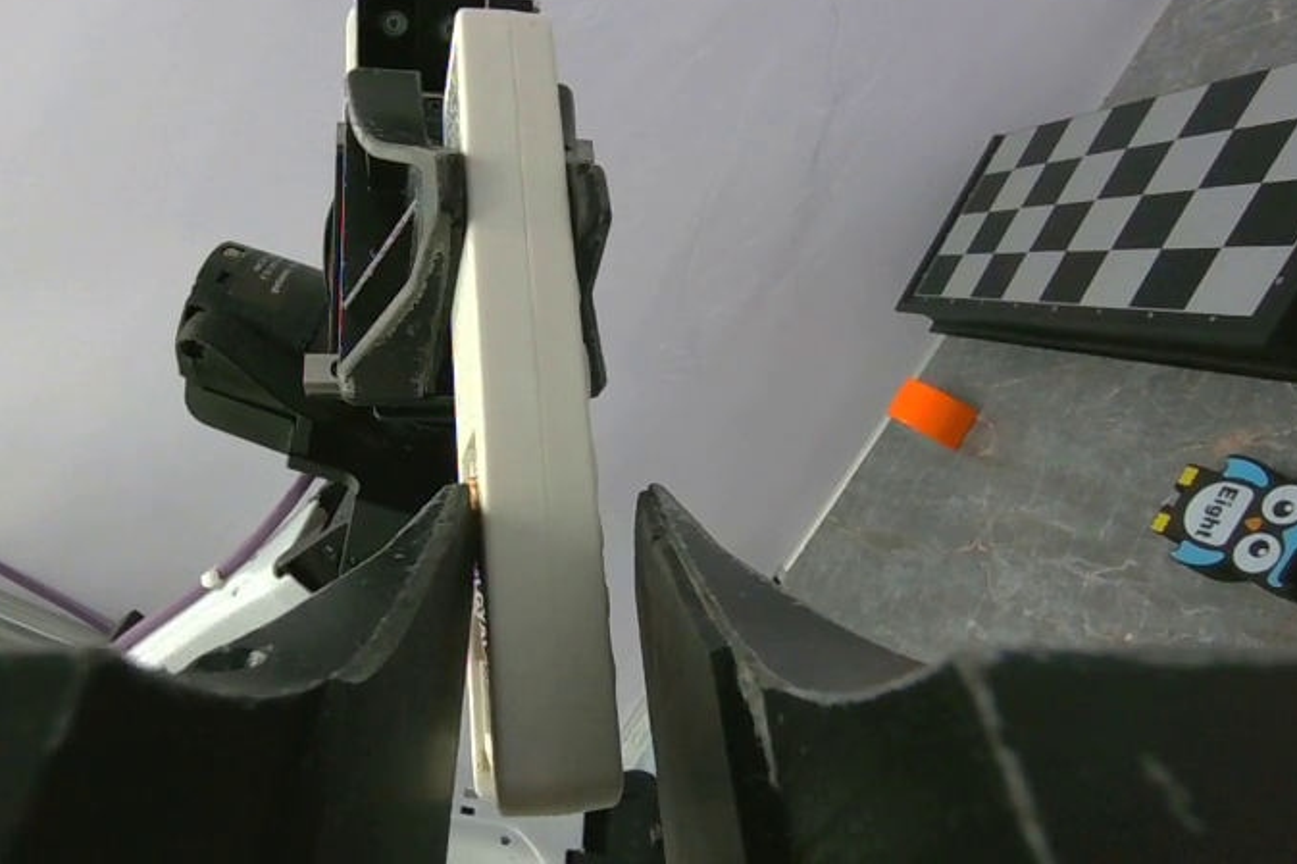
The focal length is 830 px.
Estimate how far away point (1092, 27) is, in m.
0.667
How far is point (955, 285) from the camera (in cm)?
60.2
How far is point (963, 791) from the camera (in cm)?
3.5
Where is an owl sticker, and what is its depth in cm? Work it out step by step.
Position in the image: (1261, 526)
Edges: (1246, 580), (1279, 474)
Size in pixels = √((1279 − 1246)² + (580 − 474)²) = 111 px
Real size ≈ 4.8 cm
Depth = focal length × real size ÷ size in pixels = 830 × 4.8 ÷ 111 = 35.9 cm
